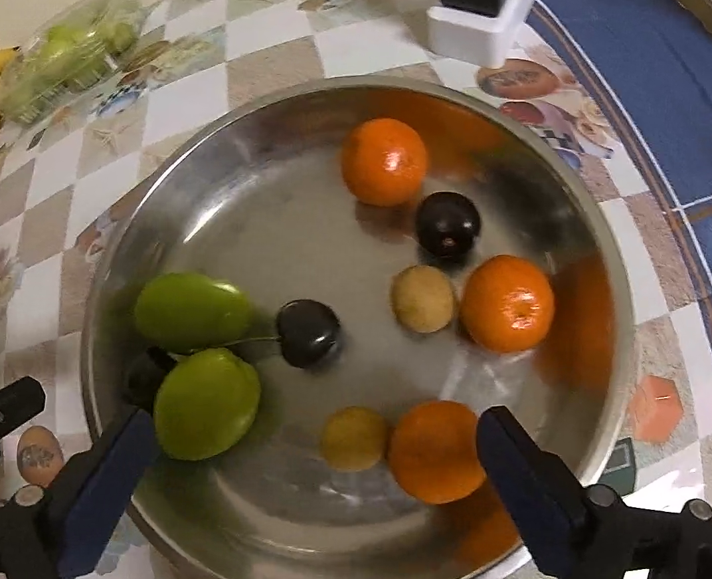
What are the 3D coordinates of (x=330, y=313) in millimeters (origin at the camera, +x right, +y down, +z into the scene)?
(-10, 9, 158)

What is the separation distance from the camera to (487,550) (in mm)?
112

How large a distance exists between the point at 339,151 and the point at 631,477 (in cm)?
20.6

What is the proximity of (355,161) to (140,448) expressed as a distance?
13.3cm

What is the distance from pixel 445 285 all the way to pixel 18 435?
10.57 inches

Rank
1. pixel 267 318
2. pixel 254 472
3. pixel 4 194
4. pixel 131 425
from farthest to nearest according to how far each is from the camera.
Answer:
pixel 4 194 > pixel 267 318 > pixel 254 472 > pixel 131 425

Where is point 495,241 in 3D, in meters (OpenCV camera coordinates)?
(0.062, -0.021, 0.172)

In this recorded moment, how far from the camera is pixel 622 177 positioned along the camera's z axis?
0.17 meters

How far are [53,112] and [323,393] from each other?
382 mm

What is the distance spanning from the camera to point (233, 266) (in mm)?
192

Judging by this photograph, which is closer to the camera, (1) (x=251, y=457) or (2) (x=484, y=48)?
(1) (x=251, y=457)

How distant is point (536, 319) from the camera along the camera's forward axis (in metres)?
0.14

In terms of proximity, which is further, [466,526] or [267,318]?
[267,318]

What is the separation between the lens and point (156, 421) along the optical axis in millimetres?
146

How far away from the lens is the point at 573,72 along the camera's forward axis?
0.20 metres

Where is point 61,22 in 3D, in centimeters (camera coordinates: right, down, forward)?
(-31.8, -30.6, 29.2)

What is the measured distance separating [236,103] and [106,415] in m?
0.20

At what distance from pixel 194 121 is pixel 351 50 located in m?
0.11

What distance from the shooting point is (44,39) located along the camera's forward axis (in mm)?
296

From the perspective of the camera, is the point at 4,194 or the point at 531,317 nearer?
the point at 531,317

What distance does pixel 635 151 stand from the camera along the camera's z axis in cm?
17.8

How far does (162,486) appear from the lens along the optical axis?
144 mm

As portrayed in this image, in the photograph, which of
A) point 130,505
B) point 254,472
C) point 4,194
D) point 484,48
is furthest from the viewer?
point 4,194
